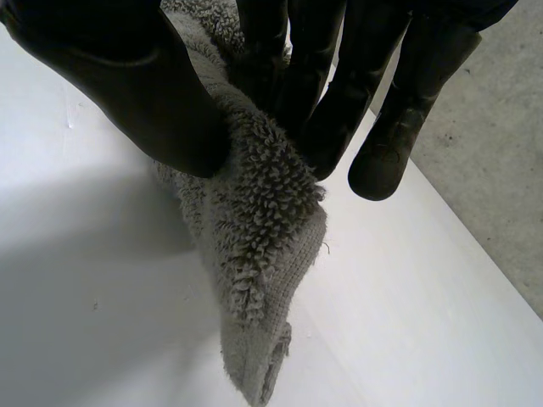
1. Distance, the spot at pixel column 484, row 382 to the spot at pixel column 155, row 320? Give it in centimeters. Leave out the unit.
30.3
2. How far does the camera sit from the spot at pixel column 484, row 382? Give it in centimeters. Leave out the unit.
28.8
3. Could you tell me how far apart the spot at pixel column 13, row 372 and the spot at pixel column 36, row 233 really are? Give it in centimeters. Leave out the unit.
4.7
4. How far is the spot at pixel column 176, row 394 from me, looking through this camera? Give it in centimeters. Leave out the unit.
11.8
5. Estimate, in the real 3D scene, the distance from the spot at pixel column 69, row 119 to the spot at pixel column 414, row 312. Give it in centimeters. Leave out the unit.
27.9
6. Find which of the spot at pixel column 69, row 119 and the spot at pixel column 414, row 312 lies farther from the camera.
spot at pixel column 414, row 312
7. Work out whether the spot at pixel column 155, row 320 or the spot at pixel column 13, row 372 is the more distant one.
spot at pixel column 155, row 320
